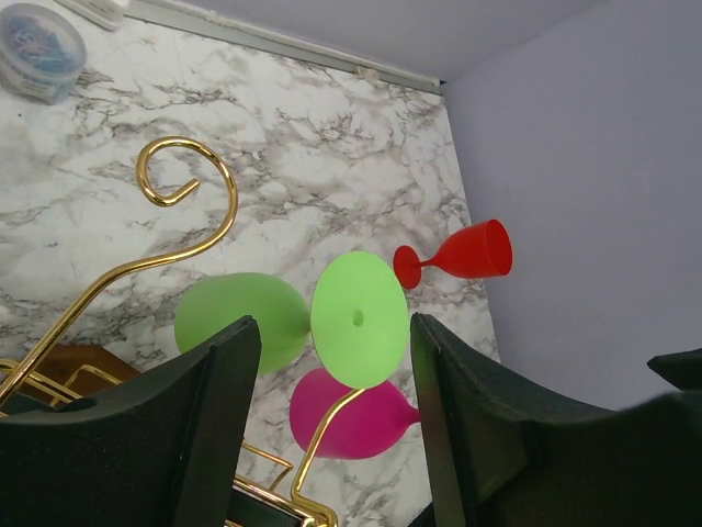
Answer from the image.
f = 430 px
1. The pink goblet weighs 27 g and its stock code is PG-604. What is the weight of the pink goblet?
The pink goblet weighs 27 g.
2. If you measured straight from the spot at 430,144 to the small blue-lidded jar at 38,38 with a ruler, what would you get? Report lengths in centimeters.
63.9 centimetres
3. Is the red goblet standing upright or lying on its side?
The red goblet is lying on its side.
4. Which one is closer to the lens, the spot at 383,357 or the small blue-lidded jar at 38,38, in this image?
The spot at 383,357
5. Please report the distance between the lens and the spot at 430,144. Report lengths in centimeters.
83.6 centimetres
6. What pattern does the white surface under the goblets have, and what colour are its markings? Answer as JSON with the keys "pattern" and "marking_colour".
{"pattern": "marble veins", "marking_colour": "grey"}
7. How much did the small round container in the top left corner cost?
Can't tell from the photo.
8. What distance separates the spot at 383,357 from the spot at 466,350? Report lengths in centimeters.
14.5 centimetres
